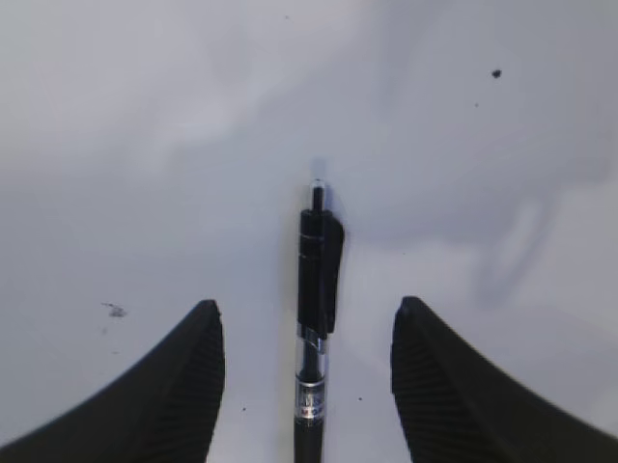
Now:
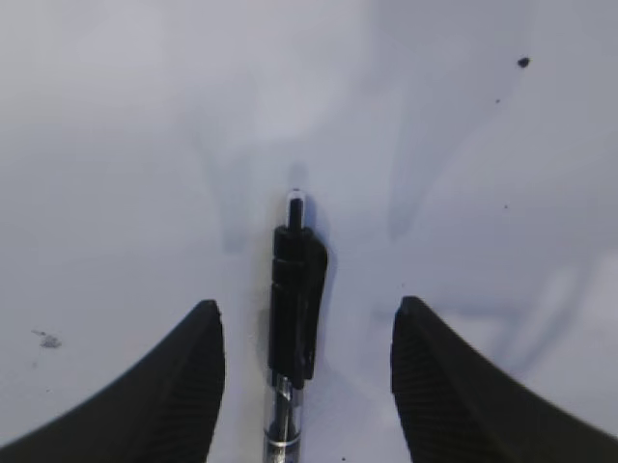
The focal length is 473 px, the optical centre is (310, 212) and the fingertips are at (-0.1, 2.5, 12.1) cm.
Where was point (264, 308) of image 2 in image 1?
[294, 274]
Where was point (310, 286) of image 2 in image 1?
[329, 257]
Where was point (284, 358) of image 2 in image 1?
[310, 315]
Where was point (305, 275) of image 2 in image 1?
[325, 247]
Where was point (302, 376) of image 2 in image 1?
[325, 330]
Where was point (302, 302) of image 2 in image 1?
[324, 269]
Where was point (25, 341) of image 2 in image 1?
[95, 312]
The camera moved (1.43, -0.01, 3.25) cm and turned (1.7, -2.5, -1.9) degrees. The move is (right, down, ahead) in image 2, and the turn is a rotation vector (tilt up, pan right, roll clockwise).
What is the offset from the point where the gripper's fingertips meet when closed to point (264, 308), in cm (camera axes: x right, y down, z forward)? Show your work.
In image 1: (294, 274)
Lens distortion: small
Corrected for the turn = (294, 274) rotated by (-1.7, 2.5, 1.9) degrees = (312, 288)
Disparity in x = 312 − 264 = 48 px
Pixels from centre = 312 − 310 = 2 px
Depth = (focal length × move right − pixels from centre × move ahead) ÷ disparity = (473 × 1.43 − 2 × 3.25) ÷ 48 = (676.39 − 6.5) ÷ 48 = 669.89 ÷ 48 = 14.0 cm
Right of the camera = (x − centre x) × depth ÷ focal length = (264 − 310) × 14.0 ÷ 473 = -1.4 cm
Down from the camera = (y − centre y) × depth ÷ focal length = (308 − 212) × 14.0 ÷ 473 = 2.8 cm
Offset = (right, down, depth) − fingertips = (-1.4, 2.8, 14.0) − (-0.1, 2.5, 12.1) = (-1.3, 0.3, 1.9) cm
Between the fingers? no
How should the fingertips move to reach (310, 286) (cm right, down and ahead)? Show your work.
In image 1: (329, 257)
Lens distortion: small
Corrected for the turn = (329, 257) rotated by (-1.7, 2.5, 1.9) degrees = (348, 272)
Disparity in x = 348 − 310 = 38 px
Pixels from centre = 348 − 310 = 38 px
Depth = (focal length × move right − pixels from centre × move ahead) ÷ disparity = (473 × 1.43 − 38 × 3.25) ÷ 38 = (676.39 − 123.5) ÷ 38 = 552.89 ÷ 38 = 14.5 cm
Right of the camera = (x − centre x) × depth ÷ focal length = (310 − 310) × 14.5 ÷ 473 = 0.0 cm
Down from the camera = (y − centre y) × depth ÷ focal length = (286 − 212) × 14.5 ÷ 473 = 2.3 cm
Offset = (right, down, depth) − fingertips = (0.0, 2.3, 14.5) − (-0.1, 2.5, 12.1) = (0.1, -0.2, 2.4) cm
Between the fingers? no
